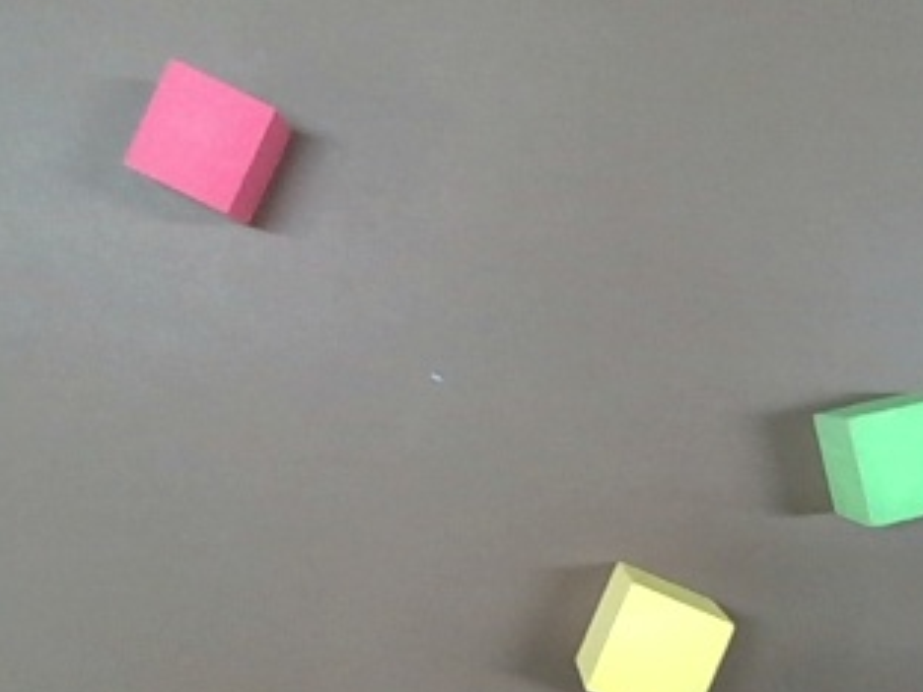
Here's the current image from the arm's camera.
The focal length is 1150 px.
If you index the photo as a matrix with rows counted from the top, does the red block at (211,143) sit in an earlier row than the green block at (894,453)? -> yes
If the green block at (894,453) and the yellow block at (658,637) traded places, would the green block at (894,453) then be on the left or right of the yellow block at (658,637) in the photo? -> left
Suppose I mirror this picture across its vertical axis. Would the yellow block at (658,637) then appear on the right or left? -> left
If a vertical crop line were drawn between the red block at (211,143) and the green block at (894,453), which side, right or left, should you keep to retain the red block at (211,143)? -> left
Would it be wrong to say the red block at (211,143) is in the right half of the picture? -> yes
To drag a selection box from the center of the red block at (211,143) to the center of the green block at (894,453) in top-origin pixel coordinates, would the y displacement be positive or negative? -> positive
